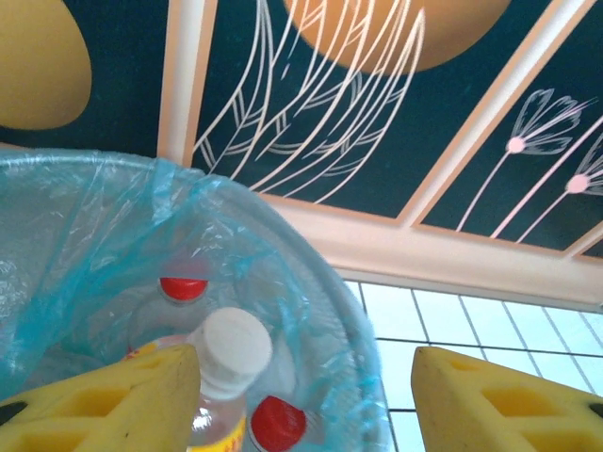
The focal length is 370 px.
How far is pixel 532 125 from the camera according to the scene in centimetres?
46.4

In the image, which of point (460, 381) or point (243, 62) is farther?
point (243, 62)

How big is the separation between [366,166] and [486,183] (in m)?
0.184

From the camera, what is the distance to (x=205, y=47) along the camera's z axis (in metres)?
0.365

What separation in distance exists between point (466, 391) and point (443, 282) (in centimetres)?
65.4

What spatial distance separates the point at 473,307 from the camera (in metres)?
0.657

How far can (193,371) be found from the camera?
90 millimetres

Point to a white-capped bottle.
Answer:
(229, 352)

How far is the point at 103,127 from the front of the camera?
42.0cm

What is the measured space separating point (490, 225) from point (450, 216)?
8.0 centimetres

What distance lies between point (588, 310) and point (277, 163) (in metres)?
0.740

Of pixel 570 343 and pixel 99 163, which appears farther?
pixel 570 343

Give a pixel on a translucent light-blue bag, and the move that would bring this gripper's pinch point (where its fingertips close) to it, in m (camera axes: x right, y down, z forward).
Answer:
[85, 235], offset (-0.130, -0.030, 0.129)

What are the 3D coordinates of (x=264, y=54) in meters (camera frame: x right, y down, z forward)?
(-0.036, -0.176, 0.374)

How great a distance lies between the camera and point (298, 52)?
1.235ft

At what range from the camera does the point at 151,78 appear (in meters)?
0.384

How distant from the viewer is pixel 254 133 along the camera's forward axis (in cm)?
44.1

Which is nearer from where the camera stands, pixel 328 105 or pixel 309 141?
pixel 328 105

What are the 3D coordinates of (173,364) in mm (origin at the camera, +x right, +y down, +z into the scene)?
(-27, 29, 79)
